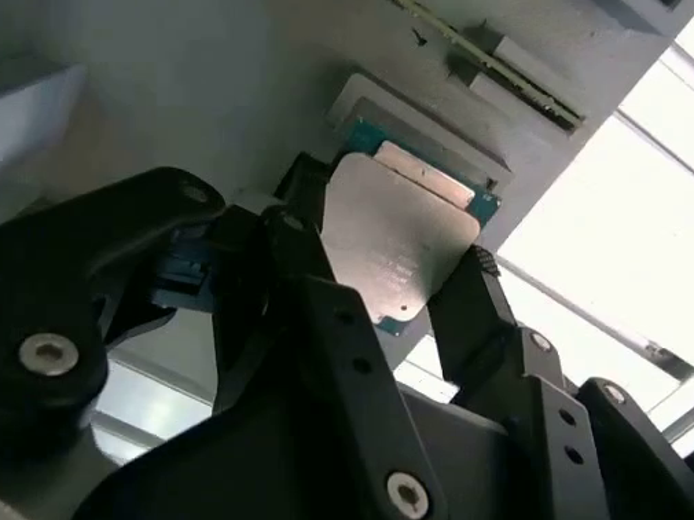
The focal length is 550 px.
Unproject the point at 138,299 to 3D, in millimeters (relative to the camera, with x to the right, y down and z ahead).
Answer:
(-39, 7, 101)

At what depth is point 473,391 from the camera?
123 millimetres

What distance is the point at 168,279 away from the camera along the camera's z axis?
0.105m

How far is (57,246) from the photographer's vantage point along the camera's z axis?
0.262 ft

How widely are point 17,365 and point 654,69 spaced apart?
181 mm

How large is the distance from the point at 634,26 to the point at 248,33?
0.347ft

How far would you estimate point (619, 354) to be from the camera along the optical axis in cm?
21.8

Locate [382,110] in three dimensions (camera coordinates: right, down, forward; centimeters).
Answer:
(1.0, -4.2, 15.3)

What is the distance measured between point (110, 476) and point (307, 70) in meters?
0.127

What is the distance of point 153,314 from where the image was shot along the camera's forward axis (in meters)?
0.103

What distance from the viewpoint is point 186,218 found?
0.329 feet

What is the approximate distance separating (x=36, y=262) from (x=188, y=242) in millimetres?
31

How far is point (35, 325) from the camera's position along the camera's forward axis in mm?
67

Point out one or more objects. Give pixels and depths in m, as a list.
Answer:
- tray (191,41): 0.155 m
- cpu (399,224): 0.147 m

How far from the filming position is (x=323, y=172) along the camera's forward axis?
0.145 meters

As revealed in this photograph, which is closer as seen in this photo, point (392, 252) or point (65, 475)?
point (65, 475)

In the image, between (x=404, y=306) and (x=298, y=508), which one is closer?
(x=298, y=508)

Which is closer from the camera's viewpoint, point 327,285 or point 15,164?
point 327,285
